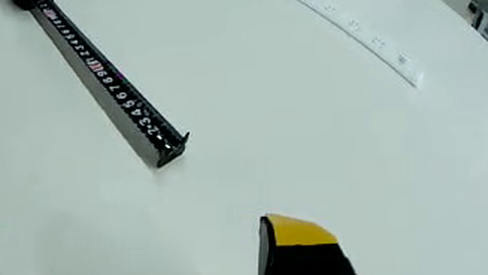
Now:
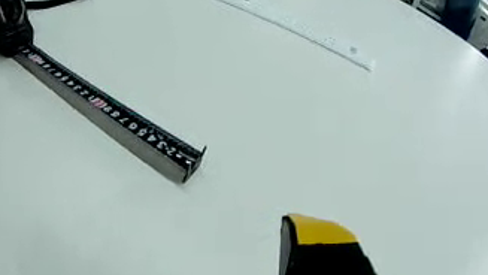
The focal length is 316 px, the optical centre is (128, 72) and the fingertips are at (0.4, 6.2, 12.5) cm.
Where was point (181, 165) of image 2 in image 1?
[158, 148]
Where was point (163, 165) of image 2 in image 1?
[141, 144]
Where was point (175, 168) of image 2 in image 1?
[152, 150]
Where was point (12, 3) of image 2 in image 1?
out of view
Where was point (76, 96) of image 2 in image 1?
[76, 56]
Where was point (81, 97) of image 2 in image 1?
[80, 58]
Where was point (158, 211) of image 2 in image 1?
[122, 192]
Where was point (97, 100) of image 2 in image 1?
[95, 63]
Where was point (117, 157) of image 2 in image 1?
[99, 127]
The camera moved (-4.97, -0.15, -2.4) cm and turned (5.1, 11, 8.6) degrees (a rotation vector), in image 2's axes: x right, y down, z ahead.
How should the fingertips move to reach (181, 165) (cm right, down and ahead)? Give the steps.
In image 1: (158, 148)
Lens distortion: small
Corrected for the turn = (158, 148) rotated by (-5.1, -11, -8.6) degrees = (111, 177)
Shift in x = 111 − 181 = -70 px
Pixels from centre = 111 − 128 = -17 px
Depth = (focal length × move right − pixels from centre × move ahead) / shift = (316 × (-4.97) − (-17) × (-2.4)) / (-70) = (-1570.52 − 40.8) / (-70) = -1611.32 / (-70) = 23.0 cm
Right of the camera ≈ 4.0 cm
Down from the camera ≈ 7.0 cm
From the fingertips = (right, down, depth) − fingertips = (4.0, 7.0, 23.0) − (0.4, 6.2, 12.5) = (3.6, 0.8, 10.5) cm
Between the fingers? no
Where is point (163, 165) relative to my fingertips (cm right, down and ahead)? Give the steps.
In image 1: (141, 144)
Lens distortion: small
Corrected for the turn = (141, 144) rotated by (-5.1, -11, -8.6) degrees = (93, 177)
Shift in x = 93 − 163 = -70 px
Pixels from centre = 93 − 128 = -35 px
Depth = (focal length × move right − pixels from centre × move ahead) / shift = (316 × (-4.97) − (-35) × (-2.4)) / (-70) = (-1570.52 − 84) / (-70) = -1654.52 / (-70) = 23.6 cm
Right of the camera ≈ 2.7 cm
Down from the camera ≈ 7.2 cm
From the fingertips = (right, down, depth) − fingertips = (2.7, 7.2, 23.6) − (0.4, 6.2, 12.5) = (2.3, 1.0, 11.1) cm
Between the fingers? no
